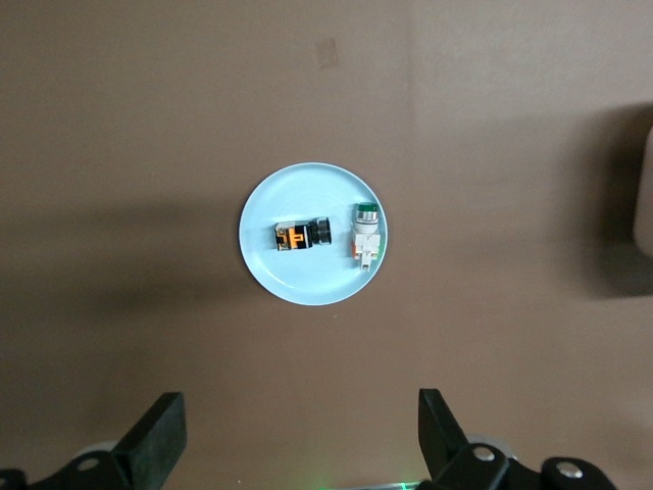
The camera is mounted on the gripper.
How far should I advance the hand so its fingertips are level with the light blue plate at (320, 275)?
About 0.363 meters.
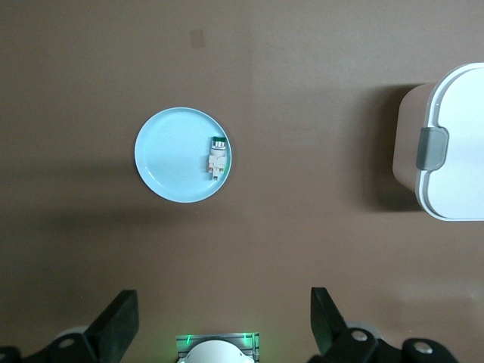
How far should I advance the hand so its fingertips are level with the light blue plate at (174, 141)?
About 0.415 meters.
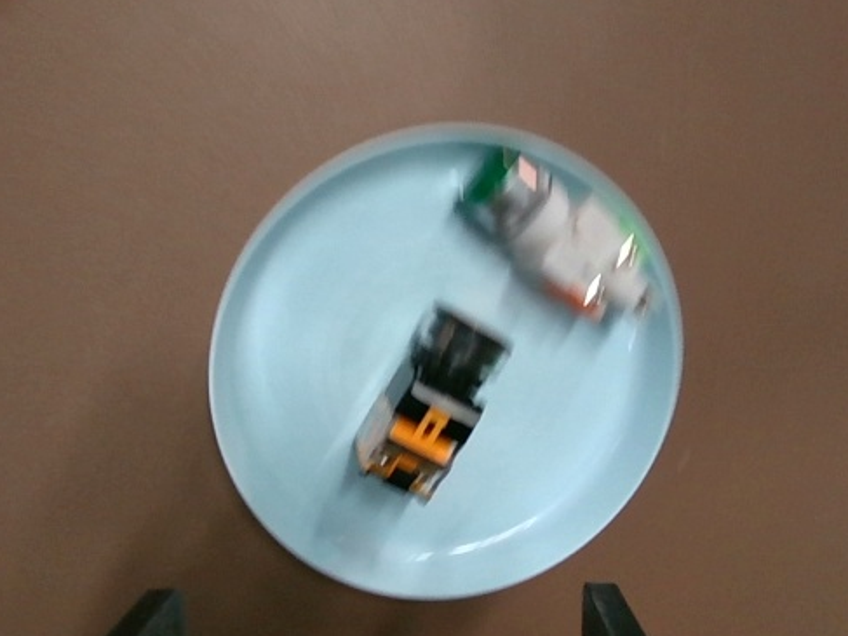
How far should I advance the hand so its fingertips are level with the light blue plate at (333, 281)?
About 0.100 meters.
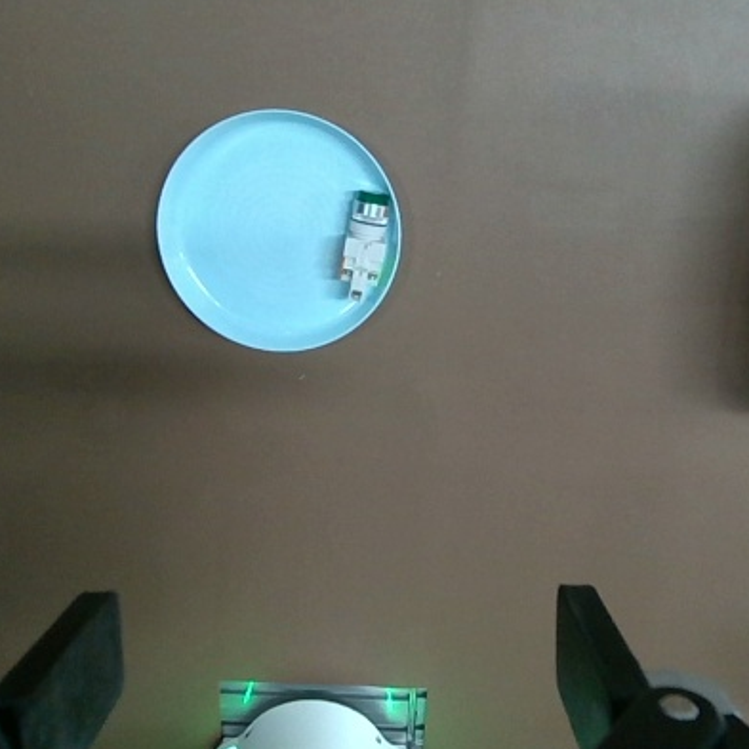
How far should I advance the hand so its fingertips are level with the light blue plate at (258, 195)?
About 0.415 meters.
